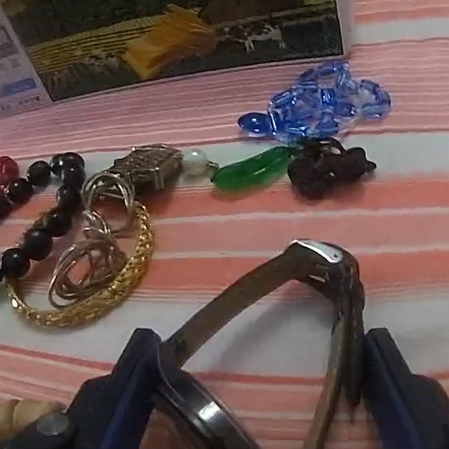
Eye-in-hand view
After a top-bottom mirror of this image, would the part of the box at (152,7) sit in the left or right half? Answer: left
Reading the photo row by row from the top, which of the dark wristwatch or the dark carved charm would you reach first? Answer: the dark carved charm
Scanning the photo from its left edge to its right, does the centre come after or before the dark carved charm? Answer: before
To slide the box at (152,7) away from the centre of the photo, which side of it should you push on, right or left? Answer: right
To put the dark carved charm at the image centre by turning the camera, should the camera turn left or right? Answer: right
